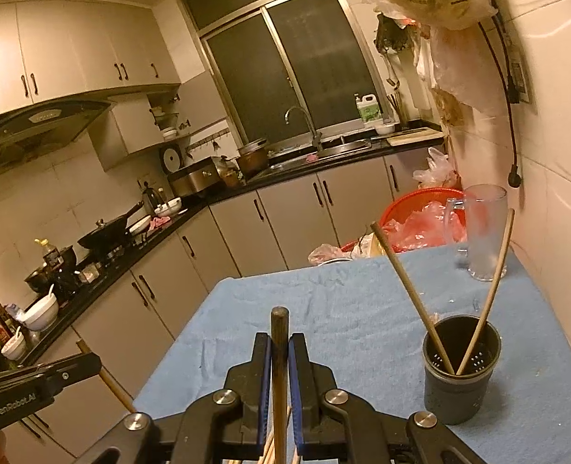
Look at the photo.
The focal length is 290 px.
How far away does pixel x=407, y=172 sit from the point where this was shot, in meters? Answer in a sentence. Pixel x=407, y=172 sits about 1.36 meters away.
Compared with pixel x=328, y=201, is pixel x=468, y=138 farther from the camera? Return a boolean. false
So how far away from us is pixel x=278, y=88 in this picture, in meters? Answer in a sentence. It's about 1.94 meters away.
